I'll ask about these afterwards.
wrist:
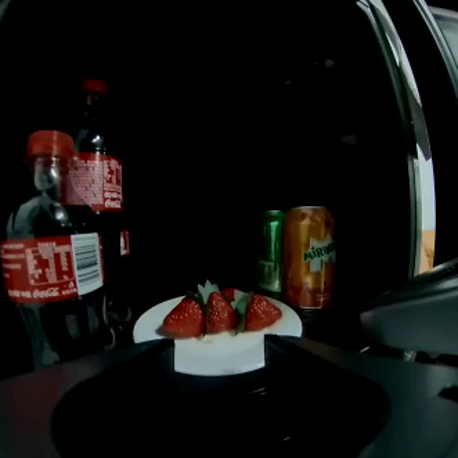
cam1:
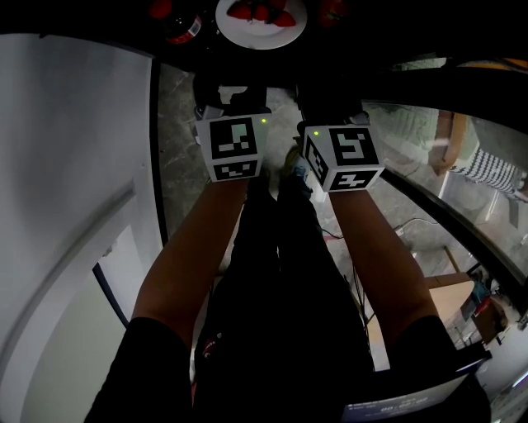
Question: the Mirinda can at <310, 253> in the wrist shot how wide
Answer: 2.2 in

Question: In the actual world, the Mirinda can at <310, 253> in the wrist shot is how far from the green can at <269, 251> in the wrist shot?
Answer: 2.6 in

